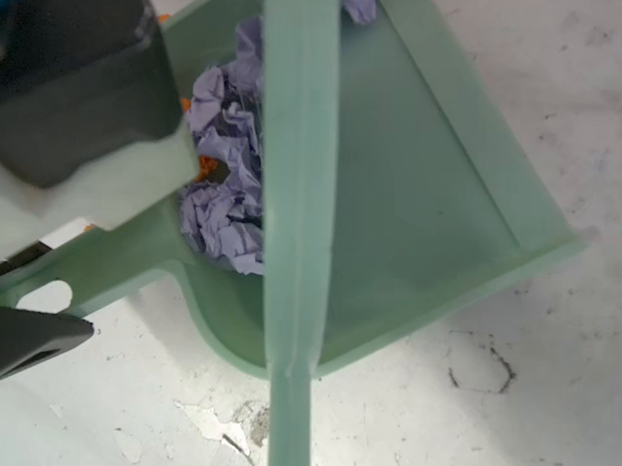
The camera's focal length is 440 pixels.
In this image, the depth of the point at (214, 285) is roughly 16.6 centimetres.
In the real scene, the point at (31, 218) and the point at (538, 138) are separated by 15.4 centimetres, point to point.
The point at (538, 138) lies at roughly 16.0 centimetres from the camera.
As for the point at (229, 432) and the point at (152, 157), the farther away is the point at (229, 432).
The z-distance from the camera to the point at (428, 222) is 16.5 centimetres.
Between the point at (228, 181) and the point at (31, 218), the nearer to the camera turns out to be the point at (31, 218).
The straight-line distance between the point at (229, 432) and the point at (428, 222) is 11.3 centimetres.
